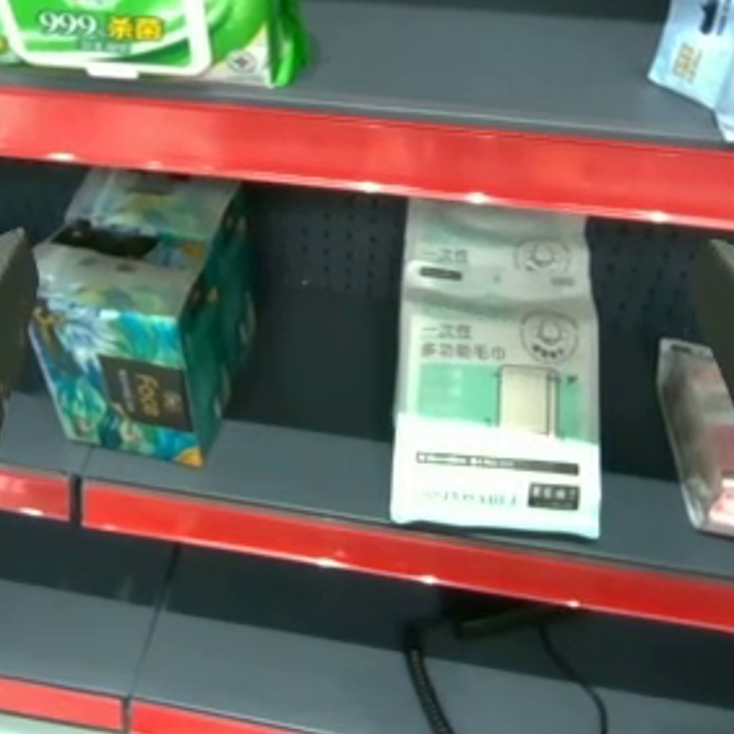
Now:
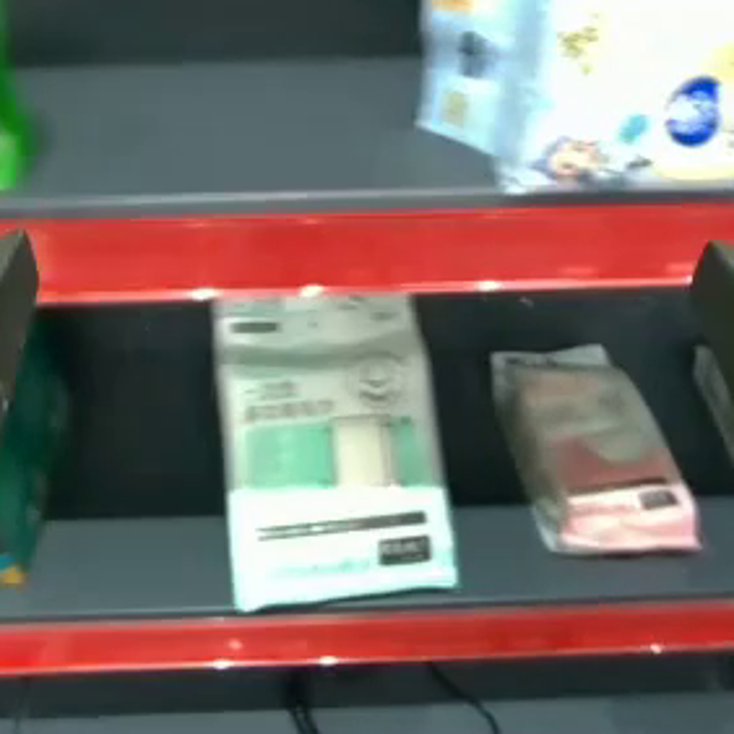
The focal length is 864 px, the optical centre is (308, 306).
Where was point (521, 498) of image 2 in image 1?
[672, 470]
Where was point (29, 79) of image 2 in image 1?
[308, 6]
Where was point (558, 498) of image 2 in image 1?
[710, 478]
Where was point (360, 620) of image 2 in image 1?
[505, 554]
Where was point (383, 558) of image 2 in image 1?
[533, 499]
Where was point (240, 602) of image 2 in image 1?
[394, 514]
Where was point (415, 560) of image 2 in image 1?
[562, 507]
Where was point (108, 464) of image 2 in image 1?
[286, 380]
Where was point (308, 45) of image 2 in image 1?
[548, 4]
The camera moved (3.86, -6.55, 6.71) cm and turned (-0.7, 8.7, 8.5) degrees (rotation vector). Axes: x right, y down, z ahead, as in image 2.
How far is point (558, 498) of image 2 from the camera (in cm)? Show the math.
Same point in image 1: (710, 478)
Lens distortion: small
Without the rotation = (710, 478) rotated by (0.7, -8.7, -8.5) degrees = (578, 409)
Disparity in y = 409 - 498 = -89 px
Pixels from centre = 409 - 306 = 103 px
Depth = (focal length * move down - pixels from centre * move ahead) / disparity = (864 * (-6.55) - 103 * 6.71) / (-89) = (-5659.2 - 691.13) / (-89) = -6350.33 / (-89) = 71.4 cm
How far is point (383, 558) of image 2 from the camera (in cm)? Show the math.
Same point in image 1: (533, 499)
Lens distortion: small
Without the rotation = (533, 499) rotated by (0.7, -8.7, -8.5) degrees = (421, 458)
Disparity in y = 458 - 558 = -100 px
Pixels from centre = 458 - 306 = 152 px
Depth = (focal length * move down - pixels from centre * move ahead) / disparity = (864 * (-6.55) - 152 * 6.71) / (-100) = (-5659.2 - 1019.92) / (-100) = -6679.12 / (-100) = 66.8 cm
